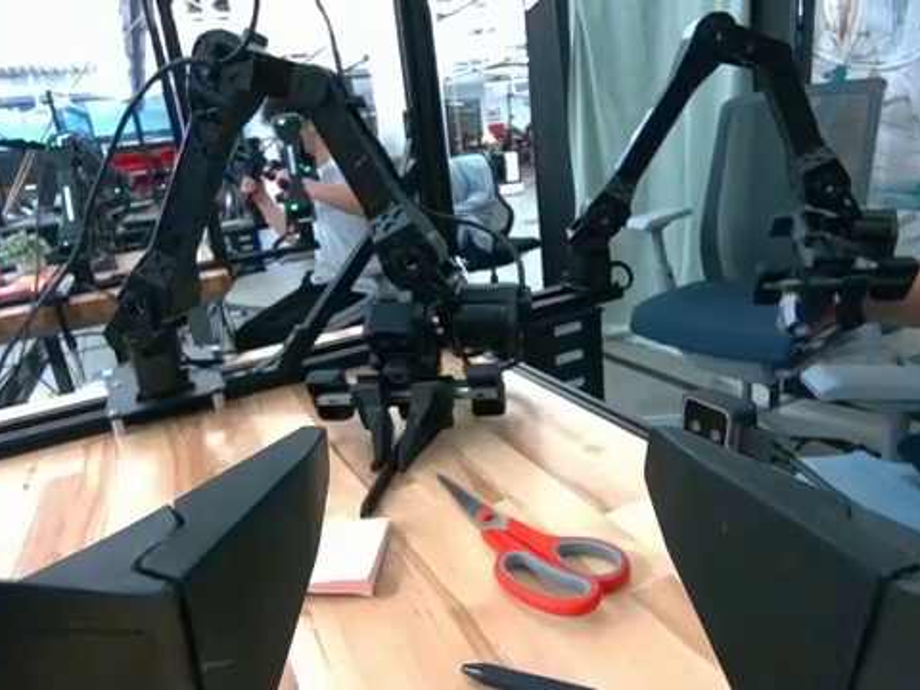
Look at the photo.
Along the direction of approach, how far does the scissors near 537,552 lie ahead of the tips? 22.2 cm
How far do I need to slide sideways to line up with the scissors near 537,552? Right: 4.9 cm
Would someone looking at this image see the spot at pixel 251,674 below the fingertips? Yes
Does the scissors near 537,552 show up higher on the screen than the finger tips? No
